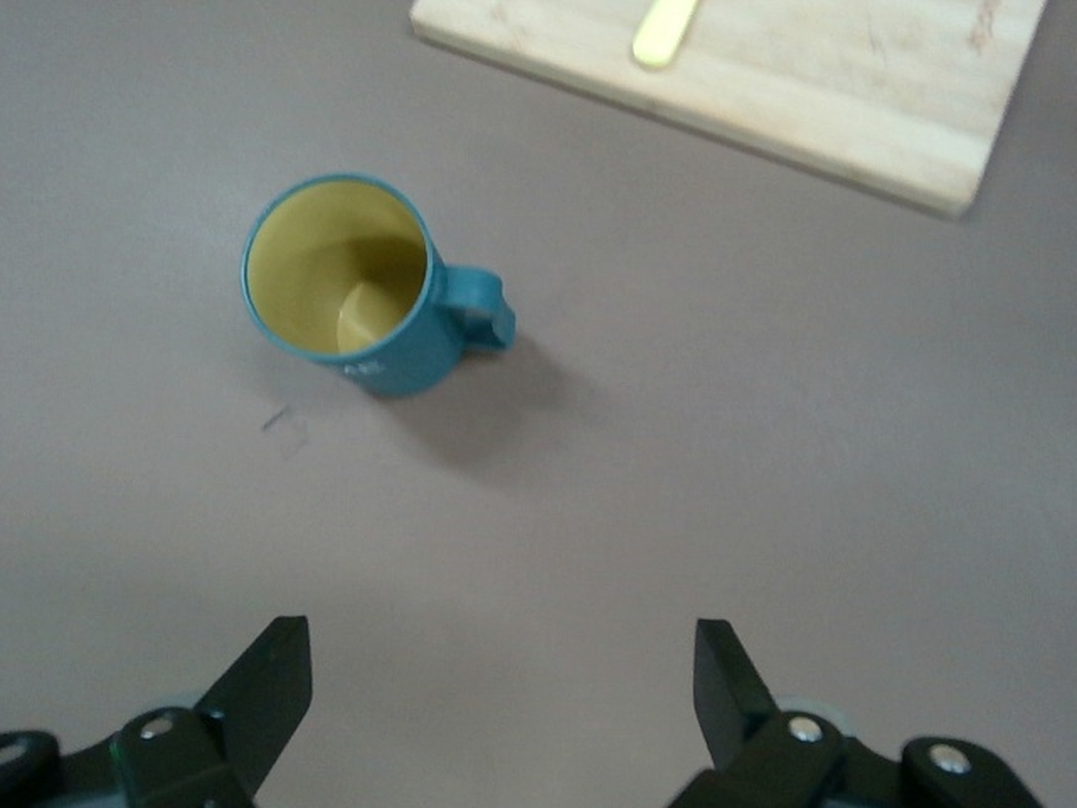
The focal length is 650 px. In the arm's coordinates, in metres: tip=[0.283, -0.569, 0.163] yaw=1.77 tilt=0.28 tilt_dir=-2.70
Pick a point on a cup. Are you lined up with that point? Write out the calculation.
Cup: pixel (349, 287)
Spot straight below the gripper: (549, 595)
Gap right in the picture: about -0.107 m
Gap up in the picture: about 0.167 m
Picture right, in the arm's axes = (cos(yaw), sin(yaw)) = (cos(1.77), sin(1.77)) = (-0.198, 0.980)
Picture up, in the arm's axes = (-sin(yaw), cos(yaw)) = (-0.980, -0.198)
Move = gap right * picture right + gap up * picture up = -0.107 * (-0.198, 0.980) + 0.167 * (-0.980, -0.198) = (-0.142, -0.138) m
Goal = tip + move = (0.283, -0.569) + (-0.142, -0.138) = (0.141, -0.707) m
Length of the move = sqrt((-0.142)^2 + (-0.138)^2) = 0.198 m
Lined up (within 0.02 m)? 0.198 >= 0.02, so no
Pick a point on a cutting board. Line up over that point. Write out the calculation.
Cutting board: pixel (877, 93)
Spot straight below the gripper: (549, 595)
Gap right in the picture: about 0.183 m
Gap up in the picture: about 0.261 m
Picture right, in the arm's axes = (cos(yaw), sin(yaw)) = (cos(1.77), sin(1.77)) = (-0.198, 0.980)
Picture up, in the arm's axes = (-sin(yaw), cos(yaw)) = (-0.980, -0.198)
Move = gap right * picture right + gap up * picture up = 0.183 * (-0.198, 0.980) + 0.261 * (-0.980, -0.198) = (-0.292, 0.128) m
Goal = tip + move = (0.283, -0.569) + (-0.292, 0.128) = (-0.009, -0.441) m
Length of the move = sqrt((-0.292)^2 + 0.128^2) = 0.319 m
Already lined up (within 0.02 m)? 0.319 >= 0.02, so no
